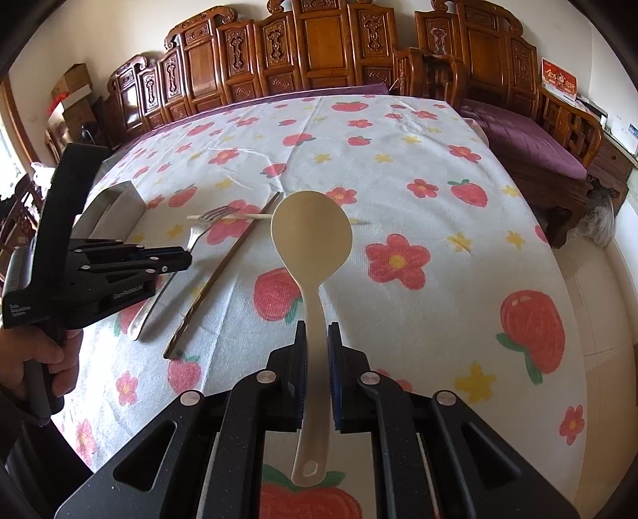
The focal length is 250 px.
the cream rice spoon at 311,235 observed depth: 14.9 centimetres
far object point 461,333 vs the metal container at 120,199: the metal container at 120,199
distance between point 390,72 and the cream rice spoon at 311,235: 119.5 centimetres
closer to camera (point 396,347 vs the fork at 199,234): point 396,347
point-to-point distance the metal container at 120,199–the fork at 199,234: 16.1 centimetres
